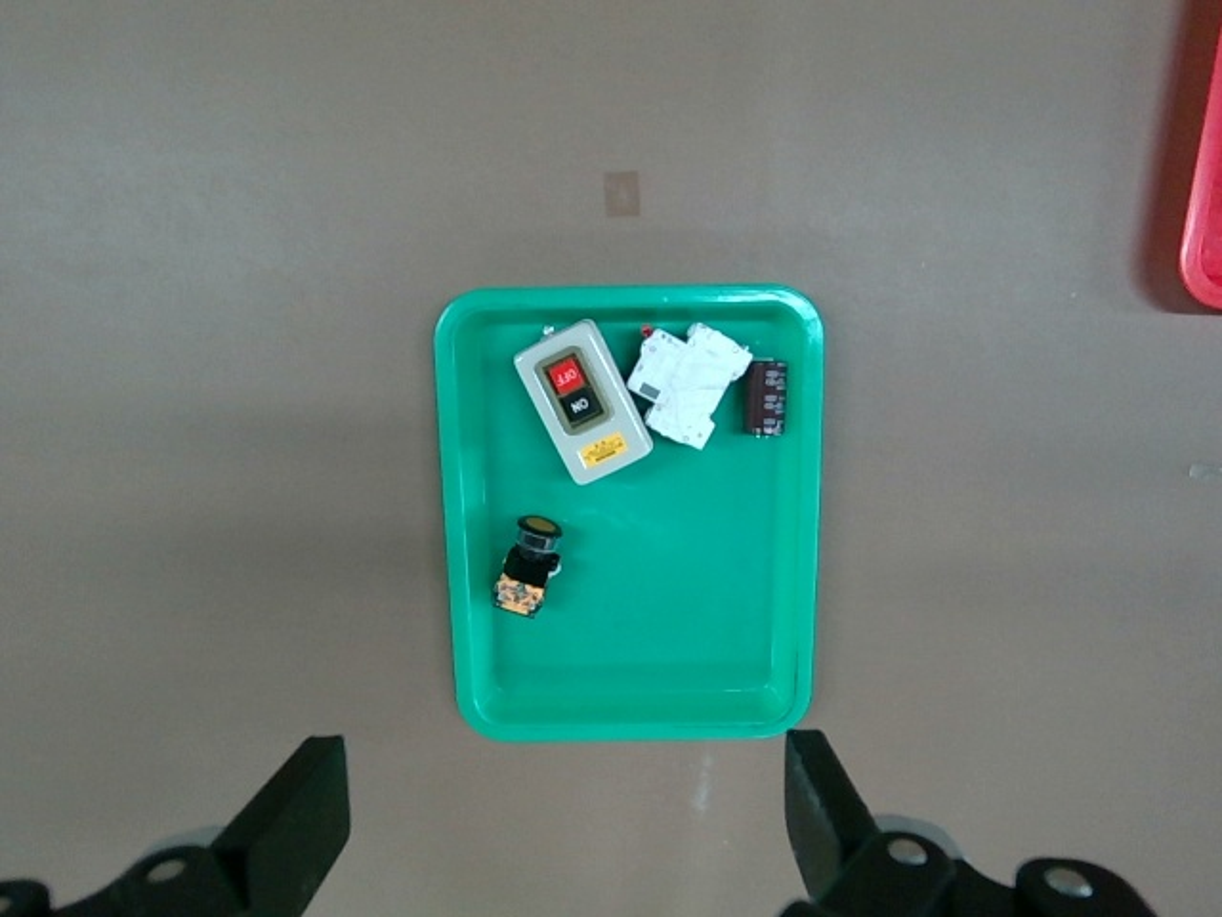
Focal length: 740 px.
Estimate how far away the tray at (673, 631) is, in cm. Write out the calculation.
Real size ≈ 33.1 cm
Opposite edges: (629, 287), (629, 738)
Size in pixels = 738 - 287 = 451 px
Distance from the camera = focal length · real size / size in pixels = 740 · 33.1 / 451 = 54.3 cm
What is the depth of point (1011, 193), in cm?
50.5
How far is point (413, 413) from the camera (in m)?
0.536
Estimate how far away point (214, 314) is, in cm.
52.2
